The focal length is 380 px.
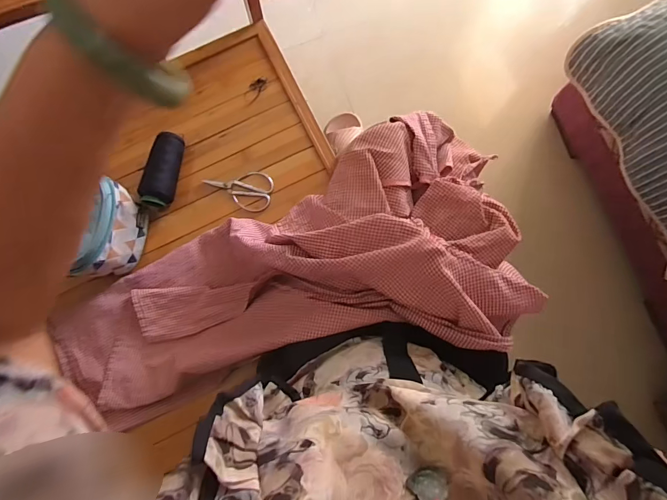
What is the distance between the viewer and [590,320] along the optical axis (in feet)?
3.369

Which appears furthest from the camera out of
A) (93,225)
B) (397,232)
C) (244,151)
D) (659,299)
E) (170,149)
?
(659,299)

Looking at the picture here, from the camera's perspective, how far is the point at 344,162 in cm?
52.1

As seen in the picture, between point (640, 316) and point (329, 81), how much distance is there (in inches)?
38.99

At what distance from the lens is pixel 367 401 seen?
32.7 cm

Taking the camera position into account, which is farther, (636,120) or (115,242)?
(636,120)

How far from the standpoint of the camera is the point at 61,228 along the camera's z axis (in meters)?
0.214

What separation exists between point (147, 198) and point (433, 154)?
17.99 inches

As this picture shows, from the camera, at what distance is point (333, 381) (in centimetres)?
43.2

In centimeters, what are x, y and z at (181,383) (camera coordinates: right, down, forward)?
(-22.3, 19.6, 56.2)

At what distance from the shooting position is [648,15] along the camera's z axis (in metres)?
0.676

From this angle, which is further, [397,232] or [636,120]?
[636,120]

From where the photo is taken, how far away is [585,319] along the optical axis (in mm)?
1038

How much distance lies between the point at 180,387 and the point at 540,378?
490 millimetres

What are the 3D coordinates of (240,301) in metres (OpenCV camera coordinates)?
(-0.140, 0.077, 0.579)

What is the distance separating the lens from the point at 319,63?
102.7 cm

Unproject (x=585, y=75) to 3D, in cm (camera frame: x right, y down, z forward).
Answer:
(50.2, -34.8, 76.4)

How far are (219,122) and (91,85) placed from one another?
532 mm

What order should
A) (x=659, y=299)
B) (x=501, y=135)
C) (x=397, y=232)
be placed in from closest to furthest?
(x=397, y=232), (x=659, y=299), (x=501, y=135)

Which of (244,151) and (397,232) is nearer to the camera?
(397,232)

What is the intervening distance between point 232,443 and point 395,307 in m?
0.284

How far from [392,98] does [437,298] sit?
78.1cm

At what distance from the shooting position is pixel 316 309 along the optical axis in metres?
0.491
